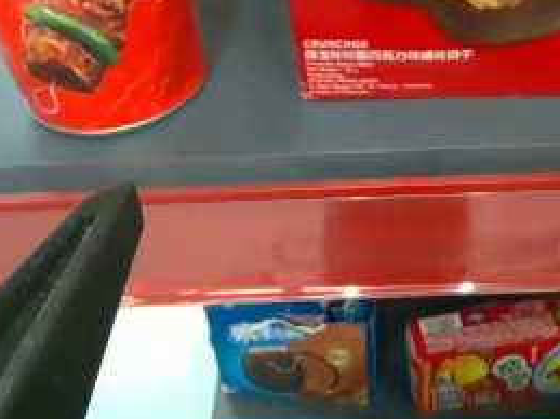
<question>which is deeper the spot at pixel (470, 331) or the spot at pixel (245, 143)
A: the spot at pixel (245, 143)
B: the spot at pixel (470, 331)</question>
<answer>B</answer>
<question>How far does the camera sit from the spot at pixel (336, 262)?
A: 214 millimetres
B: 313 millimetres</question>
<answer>A</answer>
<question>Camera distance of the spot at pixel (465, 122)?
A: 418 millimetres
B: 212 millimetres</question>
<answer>B</answer>
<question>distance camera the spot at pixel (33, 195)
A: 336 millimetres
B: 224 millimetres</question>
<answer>B</answer>
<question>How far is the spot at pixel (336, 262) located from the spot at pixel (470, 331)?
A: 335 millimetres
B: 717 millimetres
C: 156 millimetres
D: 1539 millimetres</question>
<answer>A</answer>
